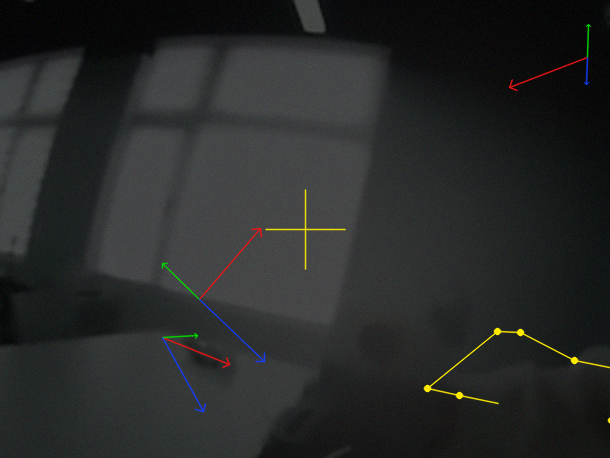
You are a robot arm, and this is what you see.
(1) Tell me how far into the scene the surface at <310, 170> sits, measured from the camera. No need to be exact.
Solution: Approx. 9 feet.
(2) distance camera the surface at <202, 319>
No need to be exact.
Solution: Approx. 8 feet.
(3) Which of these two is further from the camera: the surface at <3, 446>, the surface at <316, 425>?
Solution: The surface at <3, 446>.
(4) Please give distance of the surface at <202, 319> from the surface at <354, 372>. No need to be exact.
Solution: Approx. 8 feet.
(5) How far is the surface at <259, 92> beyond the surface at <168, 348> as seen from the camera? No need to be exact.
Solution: Approx. 3 feet.
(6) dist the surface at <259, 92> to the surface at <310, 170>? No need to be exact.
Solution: Approx. 2 feet.
